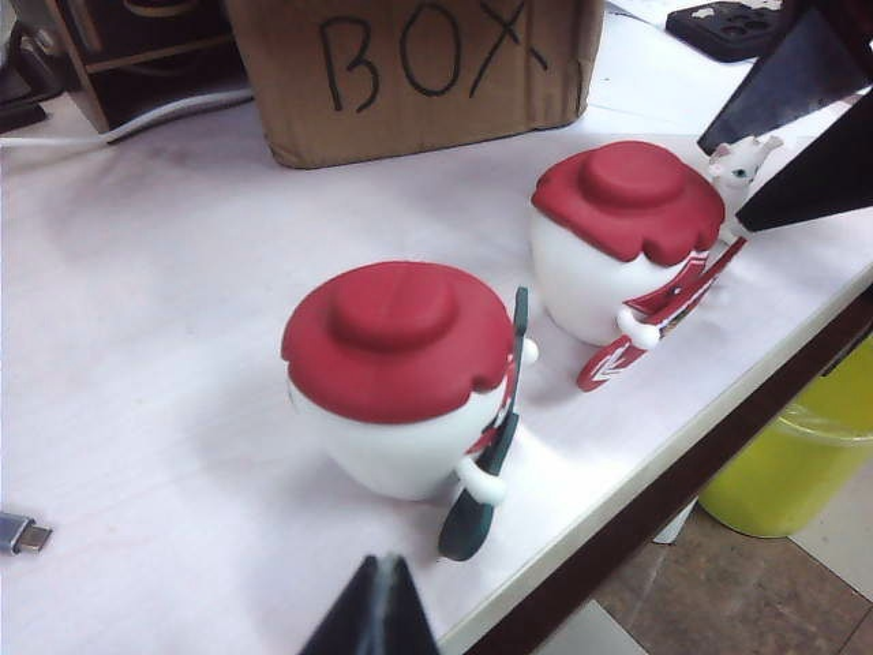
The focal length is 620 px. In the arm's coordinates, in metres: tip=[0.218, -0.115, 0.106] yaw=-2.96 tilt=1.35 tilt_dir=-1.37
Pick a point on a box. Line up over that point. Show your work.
Box: pixel (359, 81)
Spot straight below the gripper: below the image
Offset right in the image ≈ -0.043 m
Offset up in the image ≈ 0.287 m
Image right, in the arm's axes = (cos(yaw), sin(yaw)) = (cos(-2.96), sin(-2.96)) = (-0.984, -0.181)
Image up, in the arm's axes = (-sin(yaw), cos(yaw)) = (0.181, -0.984)
Move = offset right × image right + offset up × image up = -0.043 × (-0.984, -0.181) + 0.287 × (0.181, -0.984) = (0.094, -0.275) m
Target = tip + move = (0.218, -0.115) + (0.094, -0.275) = (0.312, -0.390) m
Distance to move = √(0.094² + (-0.275)²) = 0.291 m
Lined up to begin with (within 0.02 m)? 0.291 ≥ 0.02, so no
